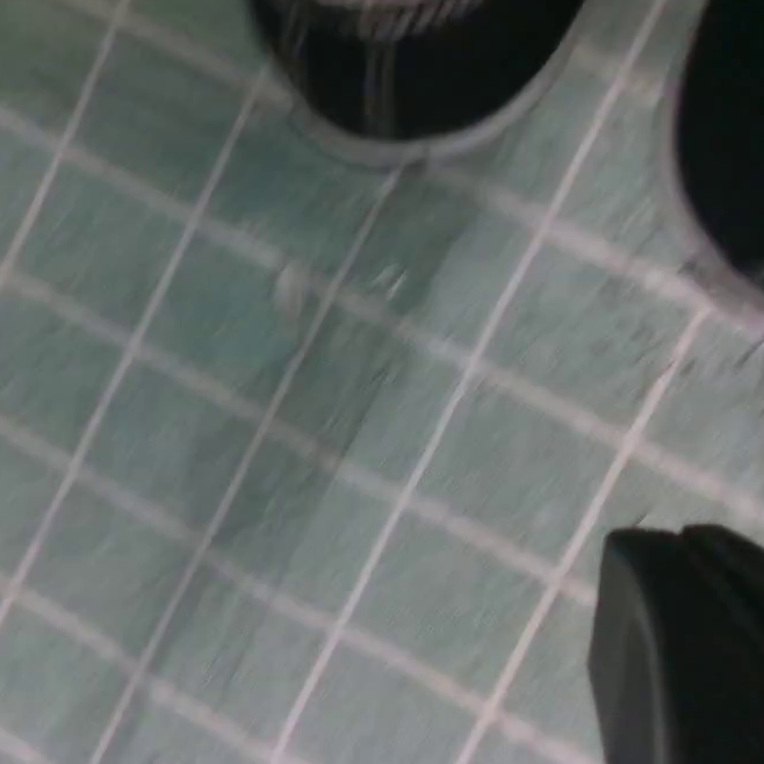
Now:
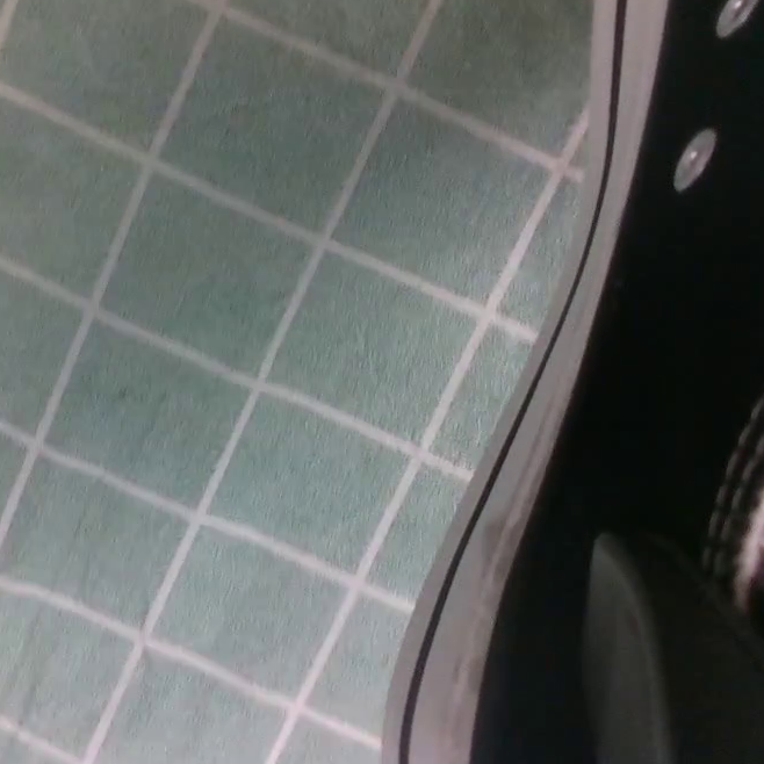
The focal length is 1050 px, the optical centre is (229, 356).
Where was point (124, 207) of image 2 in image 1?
[191, 555]
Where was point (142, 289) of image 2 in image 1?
[203, 627]
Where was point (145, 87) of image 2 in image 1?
[213, 458]
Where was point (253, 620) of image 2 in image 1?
out of view
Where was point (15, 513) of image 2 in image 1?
out of view
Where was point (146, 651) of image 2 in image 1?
out of view
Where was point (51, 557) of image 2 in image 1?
out of view
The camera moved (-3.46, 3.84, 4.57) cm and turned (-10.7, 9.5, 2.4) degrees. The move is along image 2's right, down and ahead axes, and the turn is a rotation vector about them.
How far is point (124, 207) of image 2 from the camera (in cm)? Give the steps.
In image 1: (191, 555)
Lens distortion: small
Without the rotation = (191, 555) rotated by (10.7, -9.5, -2.4) degrees = (20, 363)
Disparity in y = 363 - 207 = 156 px
Pixels from centre = 363 - 356 = 7 px
Depth = (focal length * move down - pixels from centre * move ahead) / disparity = (1050 * 3.84 - 7 * 4.57) / 156 = (4032 - 31.99) / 156 = 4000.01 / 156 = 25.6 cm
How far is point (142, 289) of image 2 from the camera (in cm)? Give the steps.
In image 1: (203, 627)
Lens distortion: small
Without the rotation = (203, 627) rotated by (10.7, -9.5, -2.4) degrees = (37, 432)
Disparity in y = 432 - 289 = 143 px
Pixels from centre = 432 - 356 = 76 px
Depth = (focal length * move down - pixels from centre * move ahead) / disparity = (1050 * 3.84 - 76 * 4.57) / 143 = (4032 - 347.32) / 143 = 3684.68 / 143 = 25.8 cm
